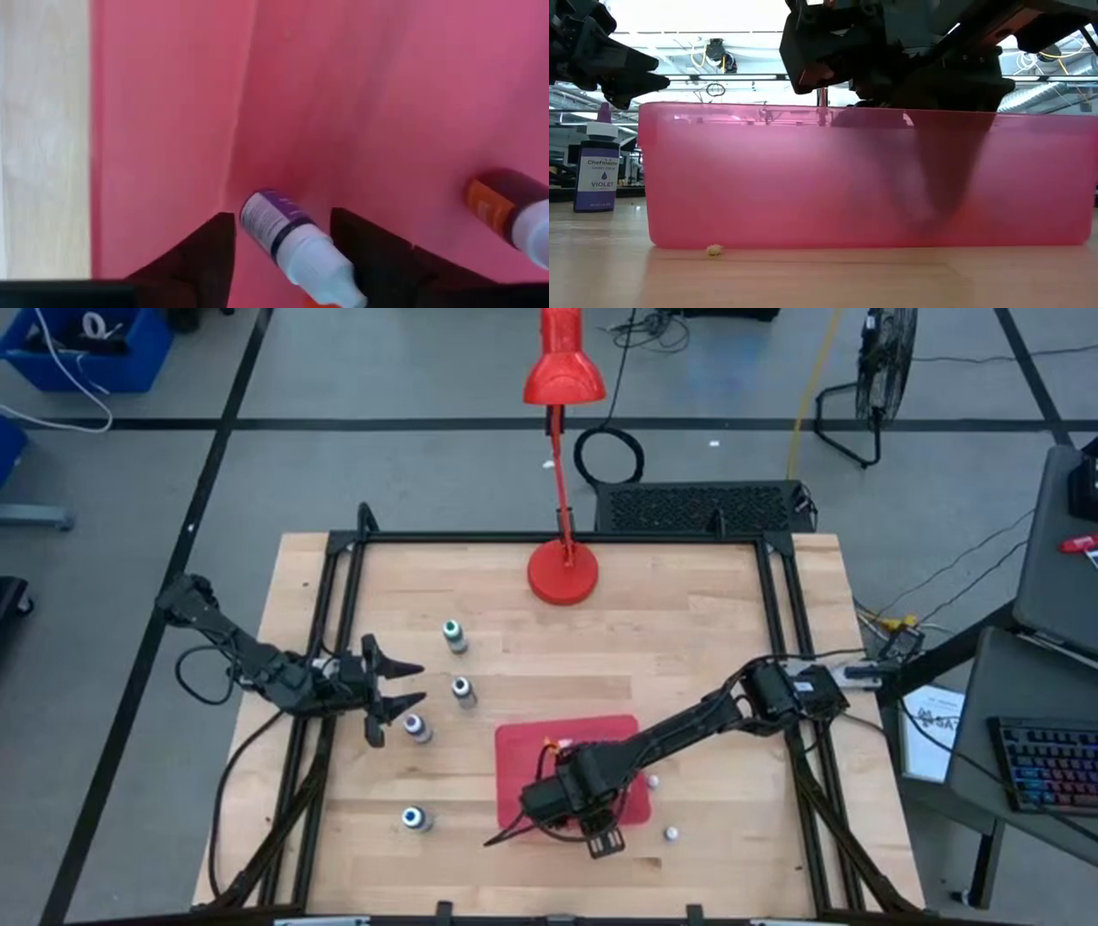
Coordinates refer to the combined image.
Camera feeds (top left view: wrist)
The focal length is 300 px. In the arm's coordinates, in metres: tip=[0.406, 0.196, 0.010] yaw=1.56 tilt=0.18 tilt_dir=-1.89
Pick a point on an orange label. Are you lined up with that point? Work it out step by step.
Orange label: at (508, 208)
Going straight down, the gripper lands at: (283, 218)
Gap right in the picture: about 0.065 m
Gap up in the picture: about 0.014 m
Picture right, in the arm's axes = (cos(yaw), sin(yaw)) = (cos(1.56), sin(1.56)) = (0.011, 1.000)
Picture up, in the arm's axes = (-sin(yaw), cos(yaw)) = (-1.000, 0.011)
Move = gap right * picture right + gap up * picture up = 0.065 * (0.011, 1.000) + 0.014 * (-1.000, 0.011) = (-0.013, 0.065) m
New position = tip + move = (0.406, 0.196) + (-0.013, 0.065) = (0.393, 0.261) m
Distance to move = sqrt((-0.013)^2 + 0.065^2) = 0.066 m
Lined up (within 0.02 m)? 0.066 >= 0.02, so no
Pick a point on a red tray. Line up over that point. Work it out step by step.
Red tray: at (162, 120)
Going straight down, the gripper lands at: (283, 218)
Gap right in the picture: about -0.042 m
Gap up in the picture: about 0.036 m
Picture right, in the arm's axes = (cos(yaw), sin(yaw)) = (cos(1.56), sin(1.56)) = (0.011, 1.000)
Picture up, in the arm's axes = (-sin(yaw), cos(yaw)) = (-1.000, 0.011)
Move = gap right * picture right + gap up * picture up = -0.042 * (0.011, 1.000) + 0.036 * (-1.000, 0.011) = (-0.036, -0.042) m
New position = tip + move = (0.406, 0.196) + (-0.036, -0.042) = (0.370, 0.154) m
Distance to move = sqrt((-0.036)^2 + (-0.042)^2) = 0.055 m
Lined up already (within 0.02 m)? 0.055 >= 0.02, so no
